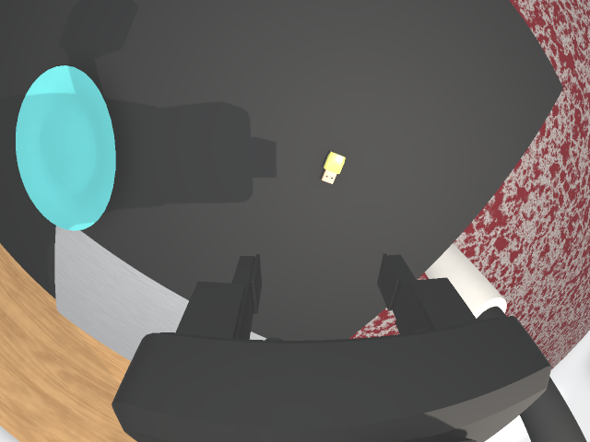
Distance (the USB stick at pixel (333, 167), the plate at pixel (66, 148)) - 33 centimetres.
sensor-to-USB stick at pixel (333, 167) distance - 25 centimetres.
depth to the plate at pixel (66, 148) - 24 centimetres.
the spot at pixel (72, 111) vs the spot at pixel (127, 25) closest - The spot at pixel (127, 25).
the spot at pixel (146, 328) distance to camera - 36 centimetres.
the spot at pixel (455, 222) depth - 28 centimetres.
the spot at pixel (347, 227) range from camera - 29 centimetres.
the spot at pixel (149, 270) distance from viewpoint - 31 centimetres.
